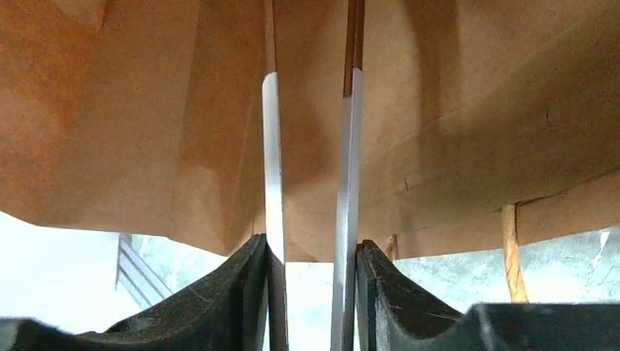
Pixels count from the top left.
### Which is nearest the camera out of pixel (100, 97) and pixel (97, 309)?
Pixel (100, 97)

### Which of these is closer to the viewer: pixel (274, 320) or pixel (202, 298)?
Pixel (202, 298)

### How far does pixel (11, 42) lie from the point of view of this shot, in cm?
18 centimetres

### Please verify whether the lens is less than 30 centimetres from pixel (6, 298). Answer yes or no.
No

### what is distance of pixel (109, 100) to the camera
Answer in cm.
21 centimetres

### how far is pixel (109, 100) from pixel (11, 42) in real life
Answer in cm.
4 centimetres

